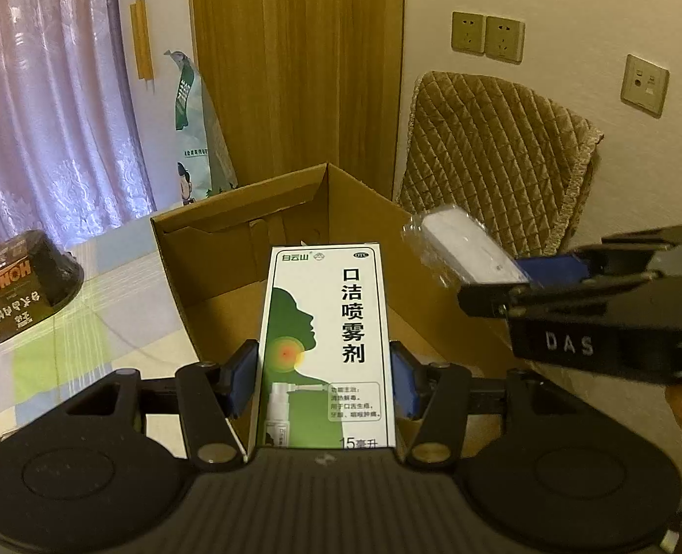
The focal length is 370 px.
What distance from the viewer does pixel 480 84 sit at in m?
0.604

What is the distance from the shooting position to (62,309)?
15.25 inches

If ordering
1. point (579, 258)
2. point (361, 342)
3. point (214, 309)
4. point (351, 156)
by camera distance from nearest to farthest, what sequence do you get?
point (361, 342), point (579, 258), point (214, 309), point (351, 156)

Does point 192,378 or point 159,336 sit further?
point 159,336

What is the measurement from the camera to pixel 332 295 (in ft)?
0.523

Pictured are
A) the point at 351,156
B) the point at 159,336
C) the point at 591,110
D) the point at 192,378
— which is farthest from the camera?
the point at 351,156

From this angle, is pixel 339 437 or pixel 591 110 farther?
pixel 591 110

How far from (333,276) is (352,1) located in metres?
0.695

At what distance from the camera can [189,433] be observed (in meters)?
0.066

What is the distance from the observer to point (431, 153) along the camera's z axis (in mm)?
751

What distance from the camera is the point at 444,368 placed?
0.103 metres

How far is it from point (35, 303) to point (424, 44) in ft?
2.903

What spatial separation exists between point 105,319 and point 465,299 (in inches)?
15.99

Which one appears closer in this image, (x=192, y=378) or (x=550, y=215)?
(x=192, y=378)

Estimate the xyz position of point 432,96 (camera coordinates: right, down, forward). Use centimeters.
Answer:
(19.5, -37.7, 68.7)

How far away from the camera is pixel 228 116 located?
57.6 centimetres

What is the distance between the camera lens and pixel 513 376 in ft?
0.300

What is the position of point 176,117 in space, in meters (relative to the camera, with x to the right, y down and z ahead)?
(-0.214, -0.207, 0.412)

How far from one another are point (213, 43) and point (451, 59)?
491 mm

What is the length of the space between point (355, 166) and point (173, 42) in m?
0.502

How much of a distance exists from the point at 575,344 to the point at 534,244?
599mm

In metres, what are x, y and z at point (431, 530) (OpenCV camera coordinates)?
(0.014, 0.038, 0.044)

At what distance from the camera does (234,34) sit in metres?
0.494
